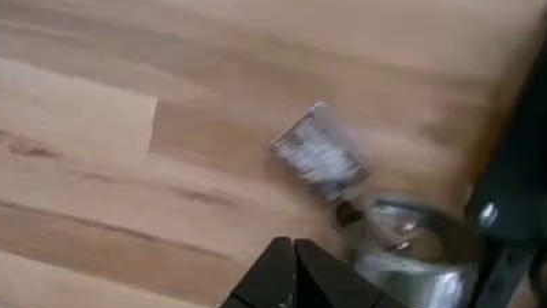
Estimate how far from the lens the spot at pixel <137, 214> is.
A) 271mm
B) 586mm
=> A
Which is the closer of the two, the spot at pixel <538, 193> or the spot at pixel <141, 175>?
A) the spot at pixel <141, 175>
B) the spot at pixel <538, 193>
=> B
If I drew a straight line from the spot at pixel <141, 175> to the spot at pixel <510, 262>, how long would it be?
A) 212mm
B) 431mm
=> A
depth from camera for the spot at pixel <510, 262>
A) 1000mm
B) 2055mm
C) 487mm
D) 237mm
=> D
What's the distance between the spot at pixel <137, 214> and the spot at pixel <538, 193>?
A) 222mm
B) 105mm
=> A
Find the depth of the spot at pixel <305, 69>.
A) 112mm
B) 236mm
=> B
